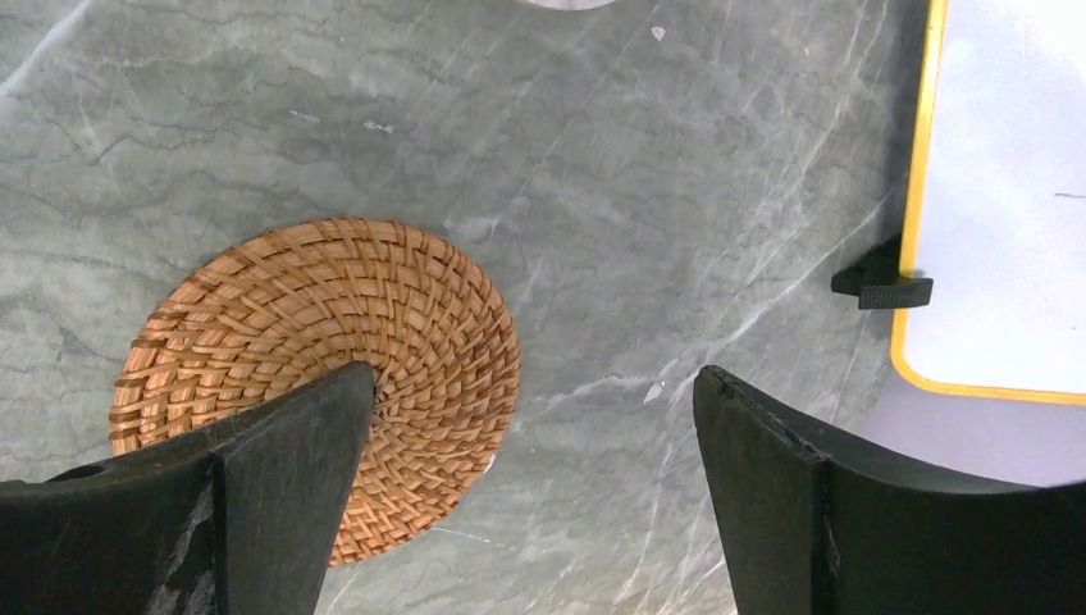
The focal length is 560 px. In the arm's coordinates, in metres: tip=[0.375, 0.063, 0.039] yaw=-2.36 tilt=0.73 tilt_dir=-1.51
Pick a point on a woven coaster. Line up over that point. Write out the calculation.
Woven coaster: pixel (372, 308)
Where the gripper would land: (492, 342)
Offset right in the image ≈ -0.035 m
Offset up in the image ≈ 0.018 m
Image right, in the arm's axes = (cos(yaw), sin(yaw)) = (cos(-2.36), sin(-2.36)) = (-0.710, -0.704)
Image up, in the arm's axes = (-sin(yaw), cos(yaw)) = (0.704, -0.710)
Move = offset right · image right + offset up · image up = -0.035 · (-0.710, -0.704) + 0.018 · (0.704, -0.710) = (0.038, 0.012) m
Target = tip + move = (0.375, 0.063) + (0.038, 0.012) = (0.413, 0.075) m
Length of the move = √(0.038² + 0.012²) = 0.040 m
Lined up before moving (within 0.02 m)? 0.040 ≥ 0.02, so no
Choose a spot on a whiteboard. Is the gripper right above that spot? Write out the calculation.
Whiteboard: pixel (1012, 192)
Where the gripper would land: (492, 342)
Offset right in the image ≈ 0.220 m
Offset up in the image ≈ 0.034 m
Image right, in the arm's axes = (cos(yaw), sin(yaw)) = (cos(-2.36), sin(-2.36)) = (-0.710, -0.704)
Image up, in the arm's axes = (-sin(yaw), cos(yaw)) = (0.704, -0.710)
Move = offset right · image right + offset up · image up = 0.220 · (-0.710, -0.704) + 0.034 · (0.704, -0.710) = (-0.132, -0.179) m
Target = tip + move = (0.375, 0.063) + (-0.132, -0.179) = (0.243, -0.116) m
Length of the move = √((-0.132)² + (-0.179)²) = 0.222 m
Lined up (within 0.02 m)? 0.222 ≥ 0.02, so no
